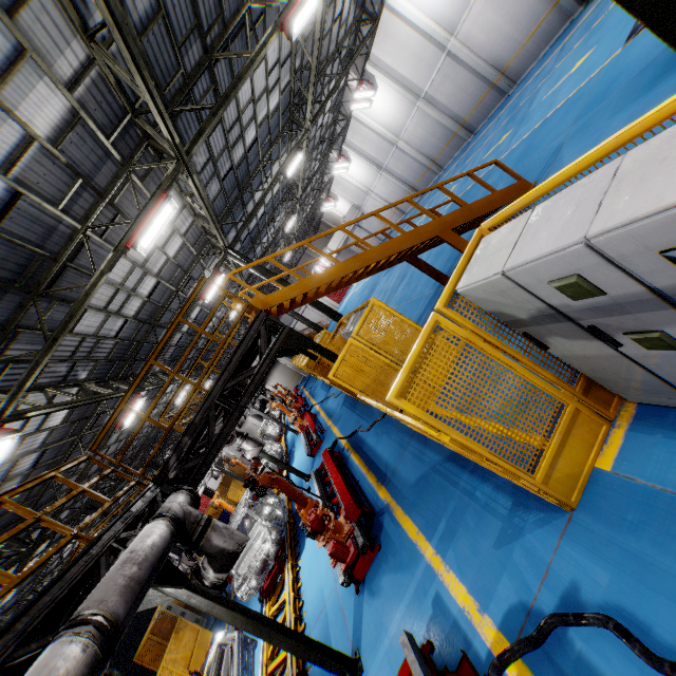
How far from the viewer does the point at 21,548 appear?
1392cm

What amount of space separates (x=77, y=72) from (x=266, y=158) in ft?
40.0

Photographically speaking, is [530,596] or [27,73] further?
[27,73]

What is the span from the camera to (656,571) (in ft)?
8.49

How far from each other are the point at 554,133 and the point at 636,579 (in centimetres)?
1072

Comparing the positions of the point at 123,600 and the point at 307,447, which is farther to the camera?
the point at 307,447

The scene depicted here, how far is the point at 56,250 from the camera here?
8.10 metres

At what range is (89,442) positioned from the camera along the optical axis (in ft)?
54.1

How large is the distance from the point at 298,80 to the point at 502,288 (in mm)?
16418

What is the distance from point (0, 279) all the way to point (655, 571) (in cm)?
1101

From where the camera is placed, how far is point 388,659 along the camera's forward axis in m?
4.54

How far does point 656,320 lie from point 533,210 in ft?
3.63

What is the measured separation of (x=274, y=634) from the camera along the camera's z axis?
15.6ft

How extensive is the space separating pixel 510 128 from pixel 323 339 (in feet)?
38.7

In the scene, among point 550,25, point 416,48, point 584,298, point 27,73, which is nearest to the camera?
point 584,298

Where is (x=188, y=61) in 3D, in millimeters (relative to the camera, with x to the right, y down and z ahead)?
(-3838, -7093, 8680)

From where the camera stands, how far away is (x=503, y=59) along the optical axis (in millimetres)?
16922

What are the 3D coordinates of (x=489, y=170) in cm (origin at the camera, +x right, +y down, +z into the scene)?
(603, -666, 1345)

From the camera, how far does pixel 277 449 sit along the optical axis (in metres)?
20.5

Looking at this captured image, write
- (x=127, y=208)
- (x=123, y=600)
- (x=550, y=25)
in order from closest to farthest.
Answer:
(x=123, y=600)
(x=127, y=208)
(x=550, y=25)

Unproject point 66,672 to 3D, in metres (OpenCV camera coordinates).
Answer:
(-2.01, 2.46, 2.49)

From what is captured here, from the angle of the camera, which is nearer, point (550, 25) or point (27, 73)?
point (27, 73)

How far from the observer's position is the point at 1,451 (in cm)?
783
